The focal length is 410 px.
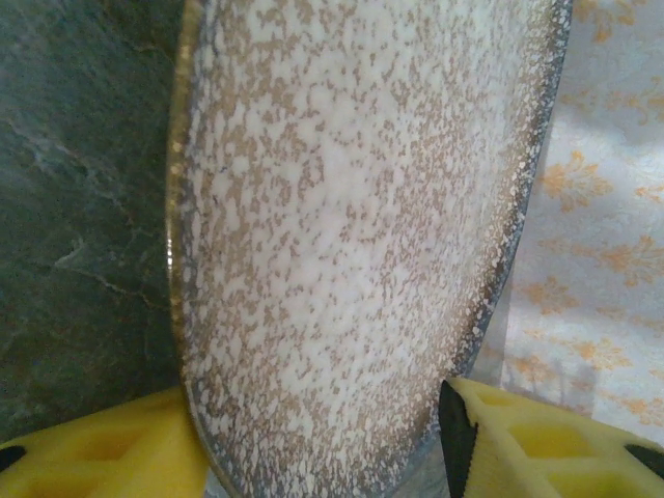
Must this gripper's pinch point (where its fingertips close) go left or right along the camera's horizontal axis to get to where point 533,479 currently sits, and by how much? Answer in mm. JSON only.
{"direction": "right", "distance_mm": 27}

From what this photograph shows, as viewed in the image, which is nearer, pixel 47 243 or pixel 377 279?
pixel 47 243

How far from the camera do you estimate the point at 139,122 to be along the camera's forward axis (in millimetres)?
74

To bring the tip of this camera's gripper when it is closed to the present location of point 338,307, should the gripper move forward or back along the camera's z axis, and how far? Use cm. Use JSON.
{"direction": "forward", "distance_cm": 3.5}

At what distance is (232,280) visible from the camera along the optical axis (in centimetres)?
8.4

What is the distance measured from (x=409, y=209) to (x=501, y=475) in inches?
4.21

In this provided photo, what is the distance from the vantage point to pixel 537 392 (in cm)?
54.7

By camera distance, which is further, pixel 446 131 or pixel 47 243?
pixel 446 131

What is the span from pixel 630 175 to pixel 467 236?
0.183 metres

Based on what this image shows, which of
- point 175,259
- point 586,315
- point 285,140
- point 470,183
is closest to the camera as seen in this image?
point 175,259

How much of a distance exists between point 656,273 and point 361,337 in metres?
0.336

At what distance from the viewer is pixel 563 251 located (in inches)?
15.08

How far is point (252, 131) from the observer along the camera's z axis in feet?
0.265

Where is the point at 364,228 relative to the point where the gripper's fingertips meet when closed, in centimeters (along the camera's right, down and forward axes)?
(1.1, -4.1, 3.7)

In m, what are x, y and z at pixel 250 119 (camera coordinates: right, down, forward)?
(-0.015, -0.025, 0.079)

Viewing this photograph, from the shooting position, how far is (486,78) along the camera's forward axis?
0.607 feet

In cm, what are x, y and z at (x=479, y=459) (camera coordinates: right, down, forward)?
(2.6, 3.5, 6.8)

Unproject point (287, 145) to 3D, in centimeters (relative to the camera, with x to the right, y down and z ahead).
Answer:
(-0.9, -2.4, 9.2)

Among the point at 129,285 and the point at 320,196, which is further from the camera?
the point at 320,196

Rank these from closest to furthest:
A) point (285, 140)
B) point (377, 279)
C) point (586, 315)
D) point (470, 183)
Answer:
1. point (285, 140)
2. point (377, 279)
3. point (470, 183)
4. point (586, 315)

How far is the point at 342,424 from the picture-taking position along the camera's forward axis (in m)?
0.148

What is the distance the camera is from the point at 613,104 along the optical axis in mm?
283

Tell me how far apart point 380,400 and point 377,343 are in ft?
0.105

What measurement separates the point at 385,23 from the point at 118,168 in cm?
8.1

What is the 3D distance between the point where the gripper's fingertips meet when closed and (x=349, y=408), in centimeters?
6.2

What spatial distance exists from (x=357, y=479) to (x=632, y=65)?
11.83 inches

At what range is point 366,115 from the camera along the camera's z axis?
0.116 meters
